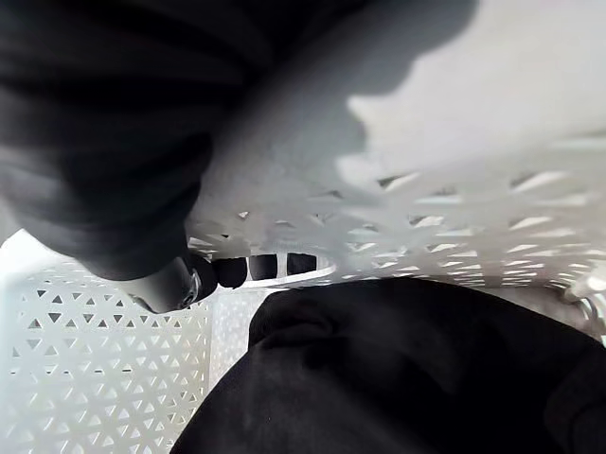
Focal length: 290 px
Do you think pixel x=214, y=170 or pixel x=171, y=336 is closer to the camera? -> Pixel x=214, y=170.
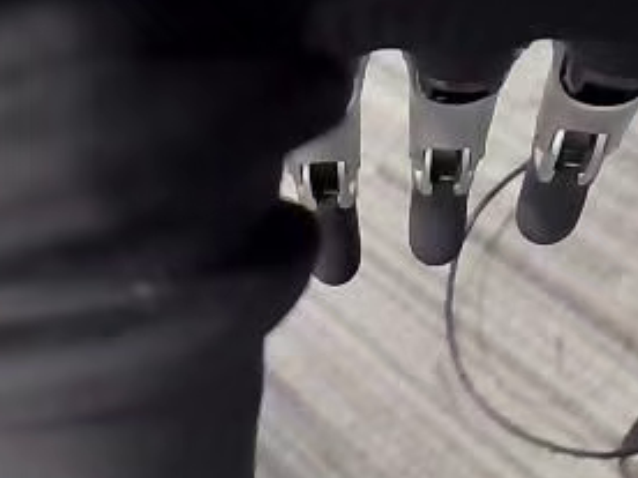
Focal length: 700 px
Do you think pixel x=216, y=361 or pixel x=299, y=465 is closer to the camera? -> Pixel x=216, y=361.
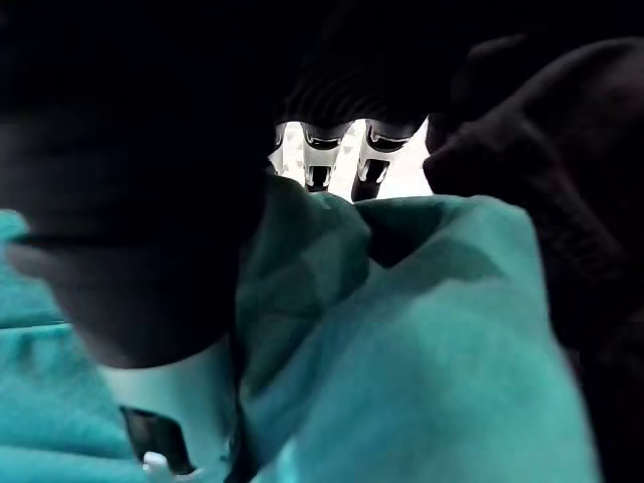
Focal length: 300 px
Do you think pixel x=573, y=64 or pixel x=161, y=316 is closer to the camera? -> Pixel x=161, y=316.
